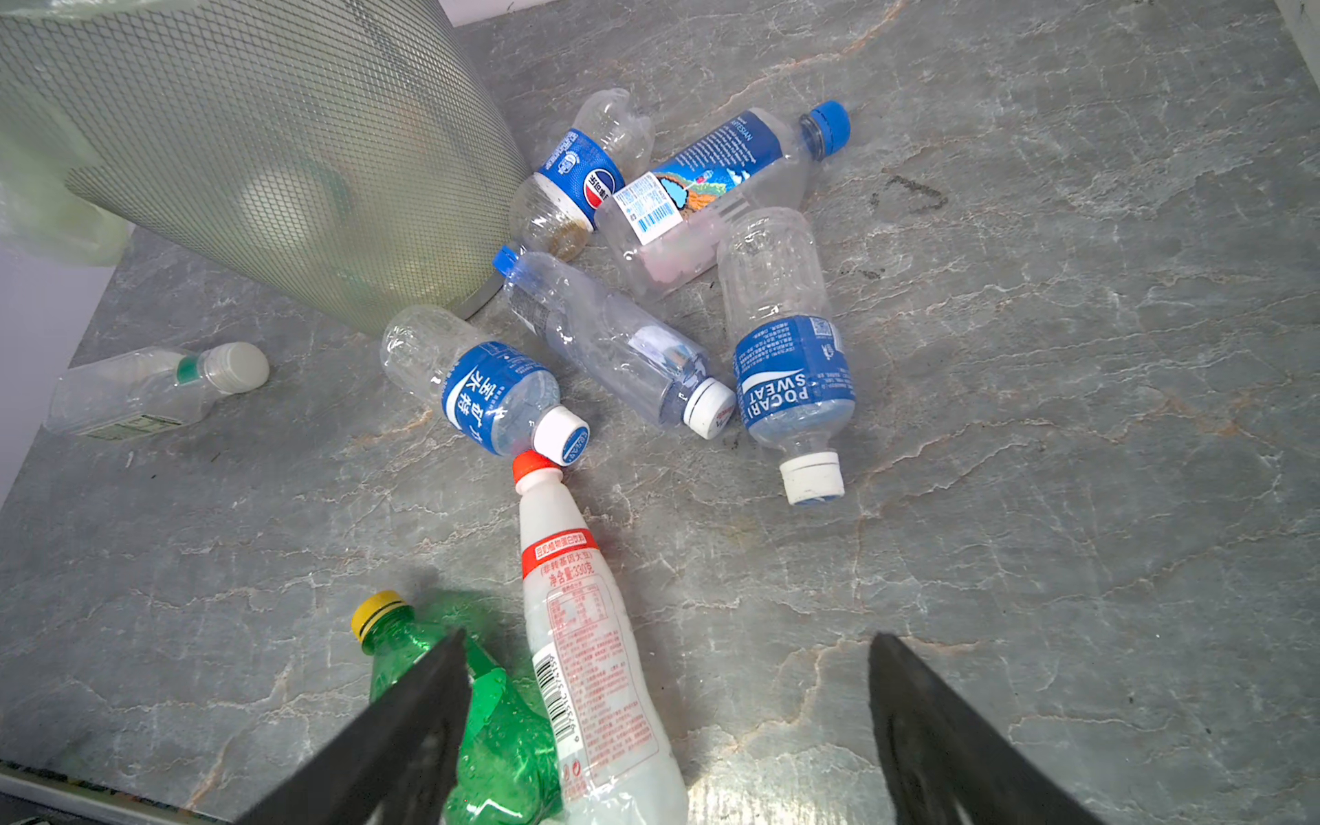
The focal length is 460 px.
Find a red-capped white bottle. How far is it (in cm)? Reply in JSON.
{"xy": [621, 777], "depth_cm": 20.8}
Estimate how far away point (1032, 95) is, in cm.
32.7
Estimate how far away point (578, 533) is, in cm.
27.4
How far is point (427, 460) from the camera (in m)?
0.36
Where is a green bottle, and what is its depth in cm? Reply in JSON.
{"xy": [506, 792], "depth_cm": 22.3}
